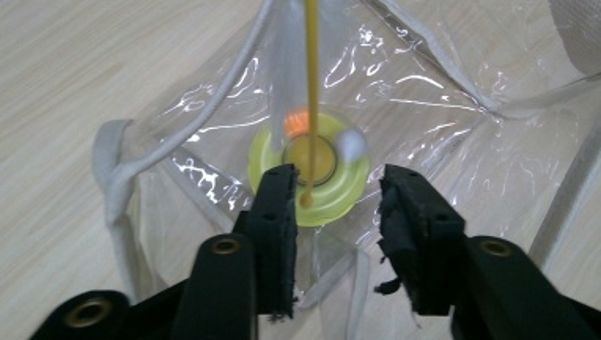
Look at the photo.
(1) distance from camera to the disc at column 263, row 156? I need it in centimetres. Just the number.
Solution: 24.1
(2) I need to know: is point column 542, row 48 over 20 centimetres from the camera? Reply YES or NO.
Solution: YES
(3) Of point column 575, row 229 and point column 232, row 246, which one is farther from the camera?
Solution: point column 575, row 229
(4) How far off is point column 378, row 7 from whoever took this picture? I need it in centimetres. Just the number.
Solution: 31.9
